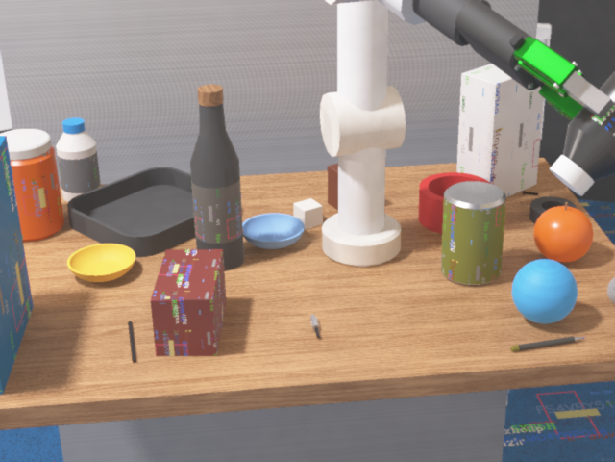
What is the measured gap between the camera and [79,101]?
64.28 inches

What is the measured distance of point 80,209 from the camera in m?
1.468

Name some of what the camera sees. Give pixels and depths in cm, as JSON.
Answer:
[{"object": "block", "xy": [308, 213], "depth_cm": 141.7}, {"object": "tray", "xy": [138, 211], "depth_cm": 147.9}]

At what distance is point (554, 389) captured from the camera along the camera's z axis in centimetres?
265.8

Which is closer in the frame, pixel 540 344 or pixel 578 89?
pixel 578 89

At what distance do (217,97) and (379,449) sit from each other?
3.218 ft

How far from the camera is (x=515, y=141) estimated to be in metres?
1.472

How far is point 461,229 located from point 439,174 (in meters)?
0.229

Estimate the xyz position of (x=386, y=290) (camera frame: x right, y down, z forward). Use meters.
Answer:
(0.096, 0.072, 1.275)

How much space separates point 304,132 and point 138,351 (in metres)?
0.634

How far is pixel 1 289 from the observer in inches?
43.55

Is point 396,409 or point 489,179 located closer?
point 489,179

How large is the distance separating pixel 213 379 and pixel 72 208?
0.428m

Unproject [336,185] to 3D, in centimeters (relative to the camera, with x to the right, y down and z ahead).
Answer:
(4.1, -6.3, 145.9)

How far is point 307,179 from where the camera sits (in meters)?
1.574

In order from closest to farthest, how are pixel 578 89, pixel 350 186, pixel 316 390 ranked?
pixel 578 89 < pixel 316 390 < pixel 350 186

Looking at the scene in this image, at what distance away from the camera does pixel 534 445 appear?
8.077 feet

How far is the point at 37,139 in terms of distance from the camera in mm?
1380
